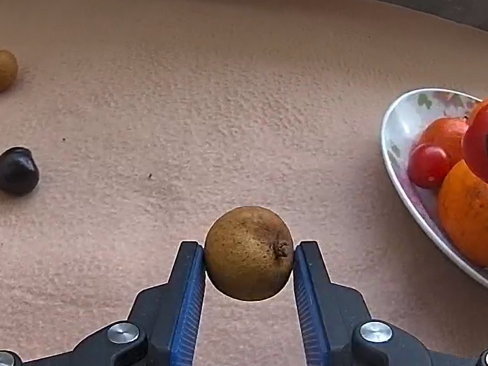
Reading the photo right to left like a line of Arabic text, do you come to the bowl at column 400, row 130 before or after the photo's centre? Before
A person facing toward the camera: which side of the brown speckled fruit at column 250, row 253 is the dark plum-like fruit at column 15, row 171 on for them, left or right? Right
